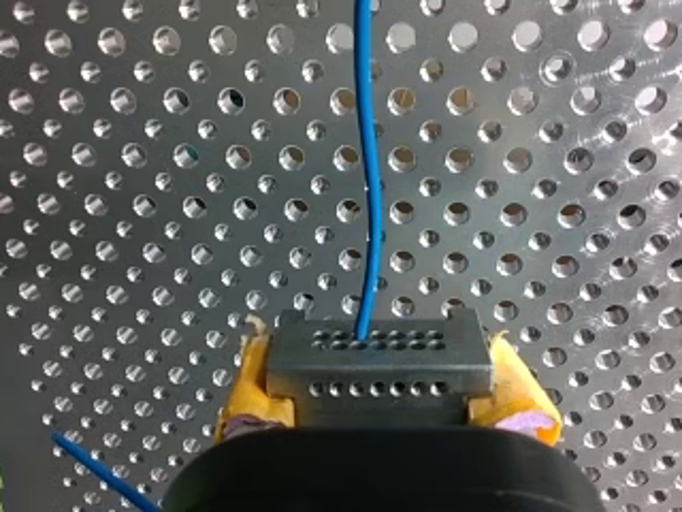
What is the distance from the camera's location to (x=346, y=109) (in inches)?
8.87

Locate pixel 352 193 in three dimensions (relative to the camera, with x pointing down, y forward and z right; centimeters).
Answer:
(-2.3, 23.7, 0.4)

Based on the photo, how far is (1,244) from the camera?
273 mm

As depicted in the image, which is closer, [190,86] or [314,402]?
[314,402]

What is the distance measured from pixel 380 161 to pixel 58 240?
0.137 metres

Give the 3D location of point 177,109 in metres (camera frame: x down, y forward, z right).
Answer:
(-0.053, 0.237, -0.059)

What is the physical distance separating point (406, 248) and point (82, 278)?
0.449ft

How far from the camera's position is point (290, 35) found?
217 millimetres

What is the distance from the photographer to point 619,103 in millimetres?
208

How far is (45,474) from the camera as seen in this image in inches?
13.05

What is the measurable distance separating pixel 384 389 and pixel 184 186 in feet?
0.491

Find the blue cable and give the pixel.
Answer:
[371,180]

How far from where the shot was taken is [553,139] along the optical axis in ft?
0.711

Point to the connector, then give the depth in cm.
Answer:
(378, 363), 12.4 cm

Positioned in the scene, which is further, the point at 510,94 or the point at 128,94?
the point at 128,94

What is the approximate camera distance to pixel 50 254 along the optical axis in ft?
0.890

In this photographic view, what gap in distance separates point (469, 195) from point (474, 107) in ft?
0.102

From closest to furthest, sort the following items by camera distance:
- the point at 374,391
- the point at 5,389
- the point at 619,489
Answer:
the point at 374,391 < the point at 619,489 < the point at 5,389

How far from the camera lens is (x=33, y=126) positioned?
247 millimetres
